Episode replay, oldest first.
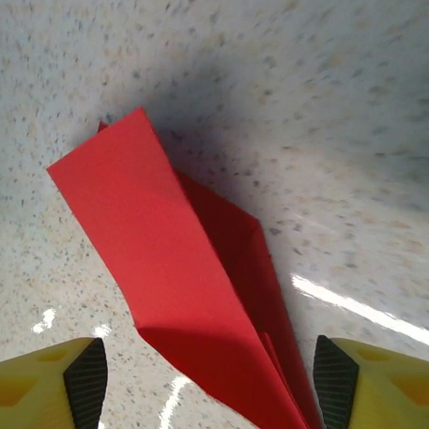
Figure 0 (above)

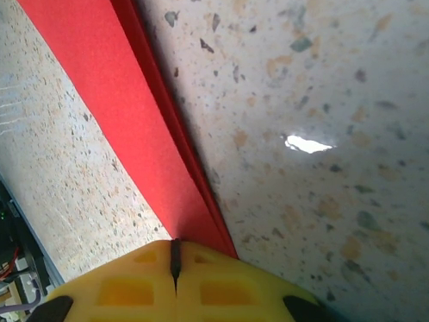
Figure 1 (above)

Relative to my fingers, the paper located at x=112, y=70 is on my left.
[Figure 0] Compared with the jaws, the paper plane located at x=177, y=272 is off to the left.
